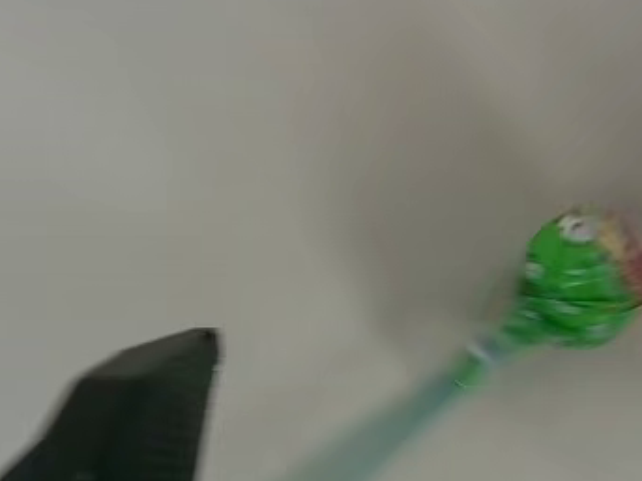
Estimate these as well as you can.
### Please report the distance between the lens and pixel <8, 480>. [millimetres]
~67 millimetres

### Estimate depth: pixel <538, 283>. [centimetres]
~13.3 centimetres

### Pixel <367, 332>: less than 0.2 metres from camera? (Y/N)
Y

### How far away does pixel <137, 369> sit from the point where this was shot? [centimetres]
~8.1 centimetres

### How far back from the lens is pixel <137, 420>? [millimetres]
~74 millimetres

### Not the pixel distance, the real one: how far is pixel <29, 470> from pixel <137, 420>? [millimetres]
~11 millimetres

